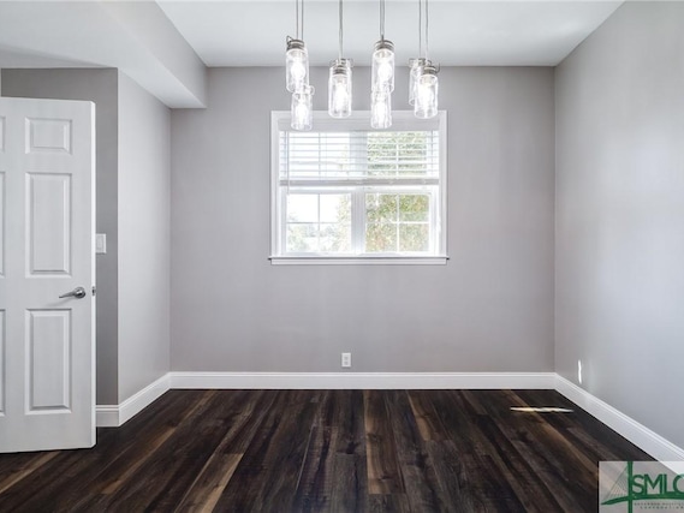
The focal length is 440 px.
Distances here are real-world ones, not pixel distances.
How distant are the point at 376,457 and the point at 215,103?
3.01m

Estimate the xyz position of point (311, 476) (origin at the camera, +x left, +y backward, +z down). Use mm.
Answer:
(155, -2268, 1131)

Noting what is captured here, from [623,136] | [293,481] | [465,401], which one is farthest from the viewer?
[465,401]

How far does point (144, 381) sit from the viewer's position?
335 centimetres

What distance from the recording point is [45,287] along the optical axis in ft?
8.36

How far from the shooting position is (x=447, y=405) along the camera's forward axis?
3348mm

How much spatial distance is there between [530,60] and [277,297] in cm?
287

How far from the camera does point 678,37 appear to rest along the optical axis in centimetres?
235

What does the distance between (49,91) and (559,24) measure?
3.50 metres

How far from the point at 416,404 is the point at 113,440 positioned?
2.09m

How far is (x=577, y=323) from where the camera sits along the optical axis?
339 cm

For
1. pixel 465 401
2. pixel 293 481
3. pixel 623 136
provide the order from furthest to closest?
pixel 465 401 → pixel 623 136 → pixel 293 481

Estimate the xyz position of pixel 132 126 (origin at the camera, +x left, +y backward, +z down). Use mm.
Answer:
(1495, -3138, -928)

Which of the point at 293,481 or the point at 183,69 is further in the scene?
the point at 183,69

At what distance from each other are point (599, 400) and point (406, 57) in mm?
2945

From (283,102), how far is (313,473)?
9.35 feet

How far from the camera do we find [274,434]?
9.19 ft

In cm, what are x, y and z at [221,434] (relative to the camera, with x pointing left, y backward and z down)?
(77, -281, 114)

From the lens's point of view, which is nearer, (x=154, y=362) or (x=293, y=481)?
(x=293, y=481)

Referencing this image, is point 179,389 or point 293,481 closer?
point 293,481

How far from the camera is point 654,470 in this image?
2354 mm

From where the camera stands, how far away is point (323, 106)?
375cm

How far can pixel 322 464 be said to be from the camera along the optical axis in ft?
7.89
